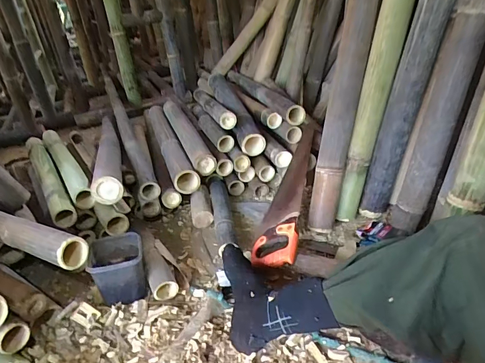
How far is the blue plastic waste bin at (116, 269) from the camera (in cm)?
83.9
